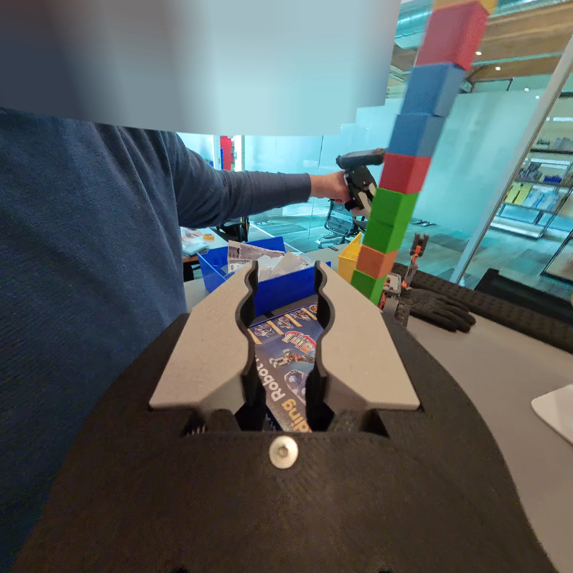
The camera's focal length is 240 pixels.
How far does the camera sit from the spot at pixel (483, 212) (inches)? 73.1in.
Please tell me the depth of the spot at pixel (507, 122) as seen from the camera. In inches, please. 64.1in.
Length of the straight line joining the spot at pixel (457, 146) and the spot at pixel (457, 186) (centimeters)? 29.2cm.
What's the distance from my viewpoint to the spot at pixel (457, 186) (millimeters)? 1944mm.
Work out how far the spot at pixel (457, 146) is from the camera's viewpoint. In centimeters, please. 187.3cm.
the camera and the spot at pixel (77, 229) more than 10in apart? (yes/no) No.
